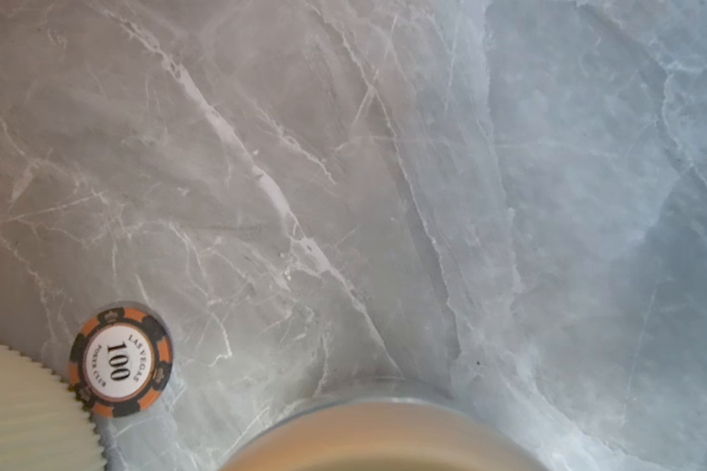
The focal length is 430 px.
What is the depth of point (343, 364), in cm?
16.9
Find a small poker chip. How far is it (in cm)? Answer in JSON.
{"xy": [121, 359], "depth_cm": 17.0}
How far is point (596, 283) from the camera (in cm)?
17.0
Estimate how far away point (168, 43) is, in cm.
18.5
